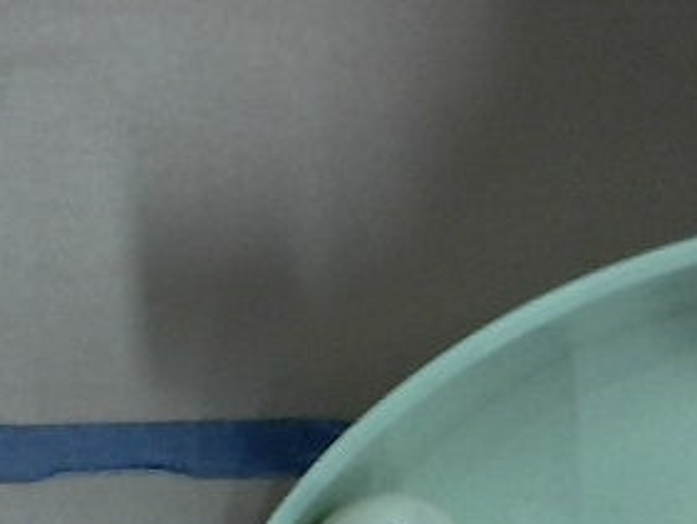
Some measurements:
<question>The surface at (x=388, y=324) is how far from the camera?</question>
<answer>Approx. 0.18 m.</answer>
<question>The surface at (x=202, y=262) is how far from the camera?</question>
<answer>Approx. 0.18 m.</answer>
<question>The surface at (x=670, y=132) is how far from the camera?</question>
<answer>Approx. 0.17 m.</answer>
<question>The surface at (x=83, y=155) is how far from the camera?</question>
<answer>Approx. 0.17 m.</answer>
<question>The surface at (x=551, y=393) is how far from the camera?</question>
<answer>Approx. 0.17 m.</answer>
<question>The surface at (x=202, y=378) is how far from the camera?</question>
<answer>Approx. 0.18 m.</answer>
